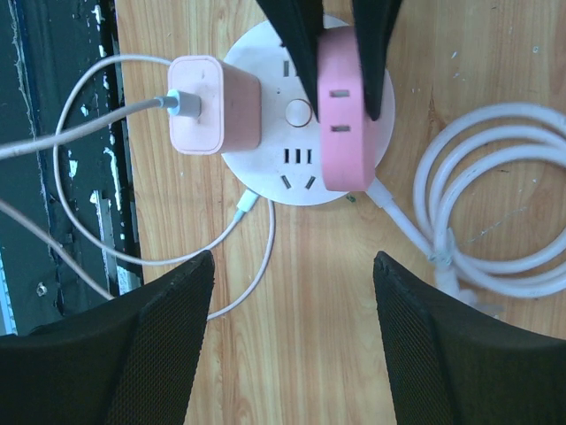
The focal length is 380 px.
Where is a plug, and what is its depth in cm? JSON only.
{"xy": [216, 124], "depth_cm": 16.5}
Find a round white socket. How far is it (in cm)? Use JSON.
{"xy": [279, 168], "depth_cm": 21.0}
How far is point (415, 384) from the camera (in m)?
0.09
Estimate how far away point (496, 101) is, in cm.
20.7
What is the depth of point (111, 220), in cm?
28.1
